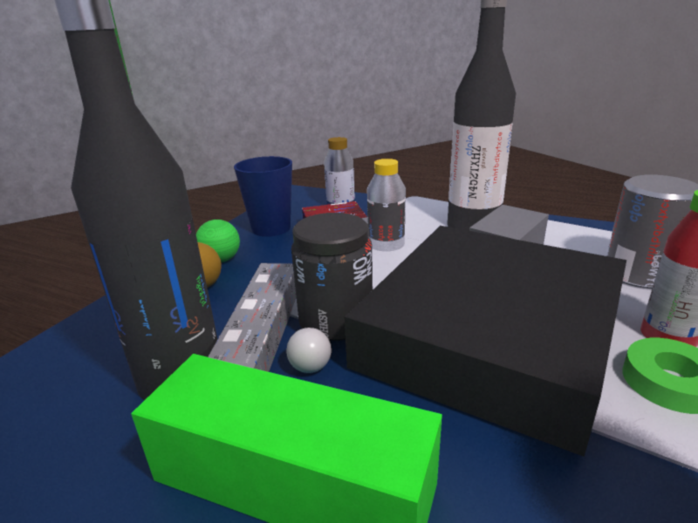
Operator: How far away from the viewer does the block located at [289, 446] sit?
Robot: It's about 10.7 in away.
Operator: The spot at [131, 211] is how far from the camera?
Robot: About 12.6 in.
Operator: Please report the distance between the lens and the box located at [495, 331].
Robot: The camera is 14.6 in from the box located at [495, 331].
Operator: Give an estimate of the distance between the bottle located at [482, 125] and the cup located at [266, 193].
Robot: Best guess: 11.8 in.
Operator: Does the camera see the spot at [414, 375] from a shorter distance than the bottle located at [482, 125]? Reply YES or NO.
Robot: YES
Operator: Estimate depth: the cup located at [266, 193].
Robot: It's roughly 25.9 in from the lens.
